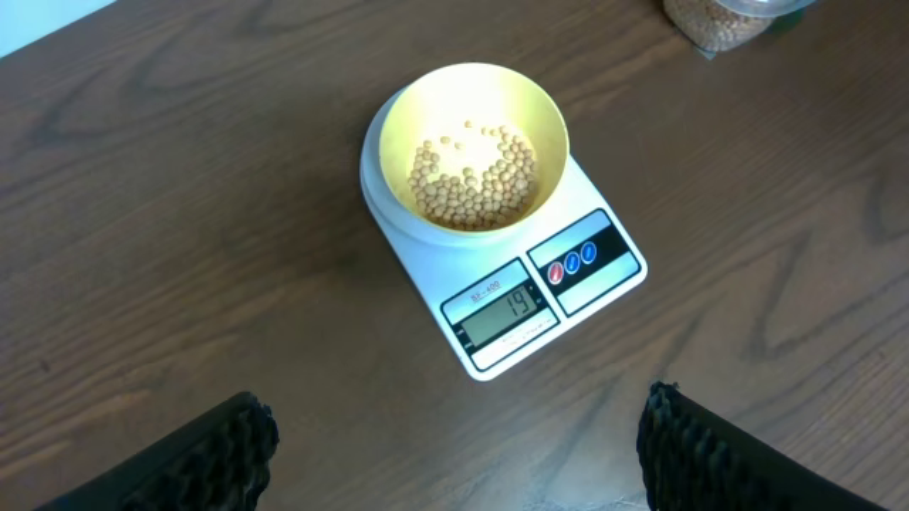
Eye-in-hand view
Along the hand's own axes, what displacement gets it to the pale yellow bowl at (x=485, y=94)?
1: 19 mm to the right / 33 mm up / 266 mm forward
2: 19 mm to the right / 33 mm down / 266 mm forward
1
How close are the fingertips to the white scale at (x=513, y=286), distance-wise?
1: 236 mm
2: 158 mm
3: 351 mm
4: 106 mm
1
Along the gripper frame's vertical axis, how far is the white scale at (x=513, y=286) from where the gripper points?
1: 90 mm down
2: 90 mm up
1
